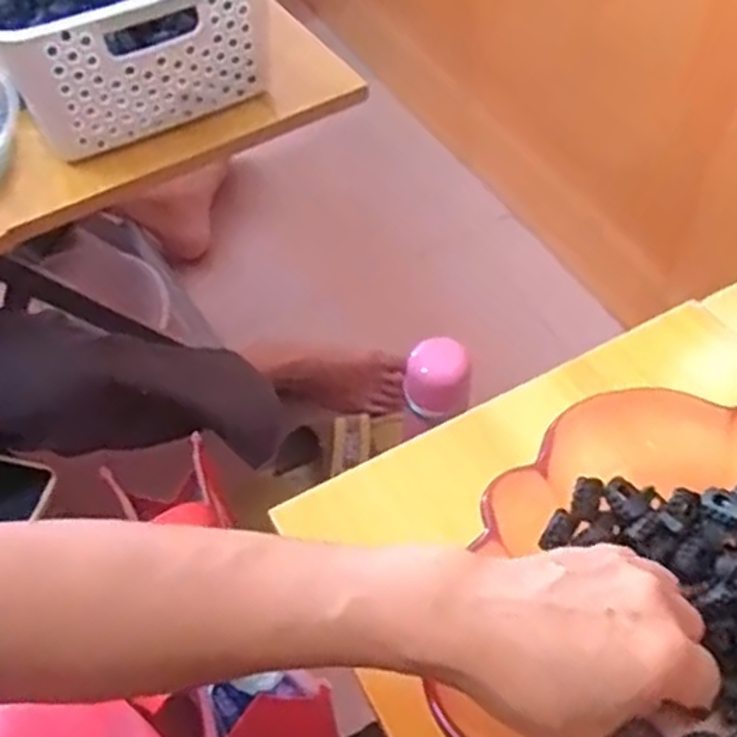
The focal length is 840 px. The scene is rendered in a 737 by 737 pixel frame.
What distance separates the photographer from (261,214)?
148.6 centimetres

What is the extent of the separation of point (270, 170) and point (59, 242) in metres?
0.44

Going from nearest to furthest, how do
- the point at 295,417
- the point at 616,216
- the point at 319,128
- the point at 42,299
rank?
the point at 42,299, the point at 295,417, the point at 616,216, the point at 319,128

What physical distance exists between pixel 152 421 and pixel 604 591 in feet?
2.01

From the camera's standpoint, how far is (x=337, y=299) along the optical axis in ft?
5.22

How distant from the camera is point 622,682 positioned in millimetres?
296

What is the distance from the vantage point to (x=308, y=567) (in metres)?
0.31

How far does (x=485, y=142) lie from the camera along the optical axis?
145.0 cm

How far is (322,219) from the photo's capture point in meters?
1.53

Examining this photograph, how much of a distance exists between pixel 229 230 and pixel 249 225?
0.04m

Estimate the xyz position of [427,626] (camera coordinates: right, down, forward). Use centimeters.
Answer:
(2.1, 9.3, 30.3)

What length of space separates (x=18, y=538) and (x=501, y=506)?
0.656 ft

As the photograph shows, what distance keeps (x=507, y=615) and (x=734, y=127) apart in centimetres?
67.0

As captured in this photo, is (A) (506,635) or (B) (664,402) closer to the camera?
(A) (506,635)

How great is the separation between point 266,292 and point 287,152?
10.12 inches

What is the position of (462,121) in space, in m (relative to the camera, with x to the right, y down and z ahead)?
(0.163, -0.429, 1.453)

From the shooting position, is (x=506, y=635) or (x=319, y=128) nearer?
(x=506, y=635)

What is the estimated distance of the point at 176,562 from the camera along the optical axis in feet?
0.99

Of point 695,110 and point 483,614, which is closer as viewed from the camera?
point 483,614

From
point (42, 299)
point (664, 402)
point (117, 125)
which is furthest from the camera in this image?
point (42, 299)

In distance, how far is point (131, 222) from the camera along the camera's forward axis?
115.2 cm

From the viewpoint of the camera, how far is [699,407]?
40.5 cm

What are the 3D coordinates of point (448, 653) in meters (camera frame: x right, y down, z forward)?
(0.029, 0.102, 0.301)
